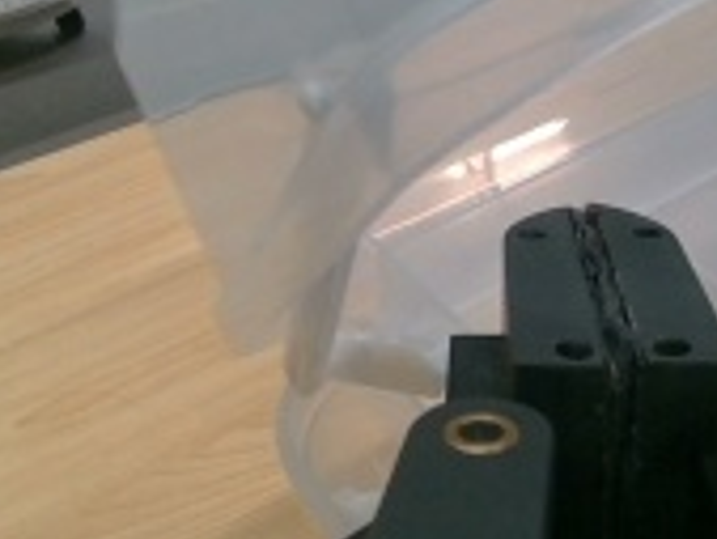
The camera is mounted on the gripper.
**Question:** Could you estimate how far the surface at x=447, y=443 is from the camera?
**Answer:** 2.9 in.

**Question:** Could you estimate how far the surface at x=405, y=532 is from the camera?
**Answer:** 2.5 in.

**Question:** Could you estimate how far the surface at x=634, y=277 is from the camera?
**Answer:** 3.6 in.

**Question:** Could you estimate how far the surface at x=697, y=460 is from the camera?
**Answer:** 3.1 in.

